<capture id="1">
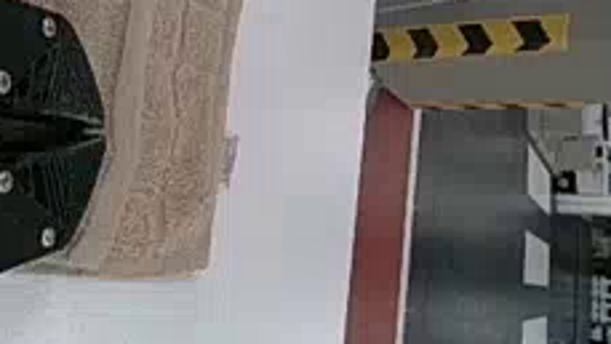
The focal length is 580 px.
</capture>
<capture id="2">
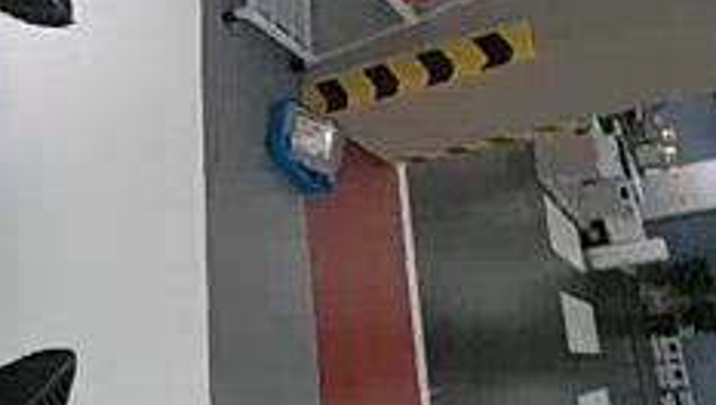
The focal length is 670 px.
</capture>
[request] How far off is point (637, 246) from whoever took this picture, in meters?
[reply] 8.50 m
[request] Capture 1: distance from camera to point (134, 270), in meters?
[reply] 0.24 m
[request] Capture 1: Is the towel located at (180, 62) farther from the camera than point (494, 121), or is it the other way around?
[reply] point (494, 121)
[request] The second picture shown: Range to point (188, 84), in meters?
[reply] 0.44 m
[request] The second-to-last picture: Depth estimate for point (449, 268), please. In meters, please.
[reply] 3.65 m
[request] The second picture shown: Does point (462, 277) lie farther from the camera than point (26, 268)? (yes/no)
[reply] yes
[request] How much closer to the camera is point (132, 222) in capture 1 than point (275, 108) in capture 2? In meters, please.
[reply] 1.90 m
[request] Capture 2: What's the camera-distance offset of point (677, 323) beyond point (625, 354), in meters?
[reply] 3.30 m
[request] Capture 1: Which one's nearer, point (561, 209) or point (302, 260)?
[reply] point (302, 260)
